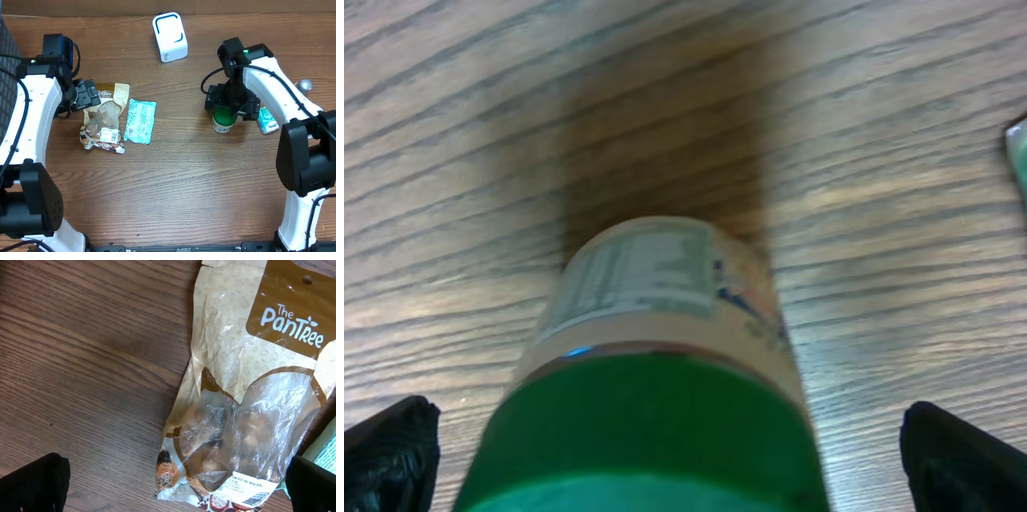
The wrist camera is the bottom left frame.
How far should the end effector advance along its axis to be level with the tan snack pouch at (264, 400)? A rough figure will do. 3 in.
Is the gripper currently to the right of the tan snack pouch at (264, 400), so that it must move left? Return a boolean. False
